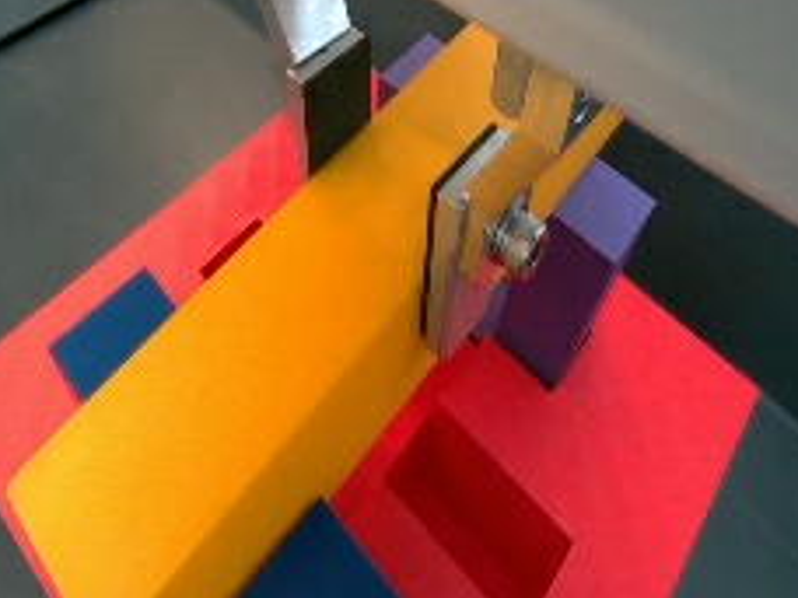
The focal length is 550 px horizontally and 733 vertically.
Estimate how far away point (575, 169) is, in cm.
17.4
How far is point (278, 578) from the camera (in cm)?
12.6
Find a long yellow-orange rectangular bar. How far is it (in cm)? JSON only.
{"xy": [173, 484], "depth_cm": 10.4}
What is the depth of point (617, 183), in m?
0.185
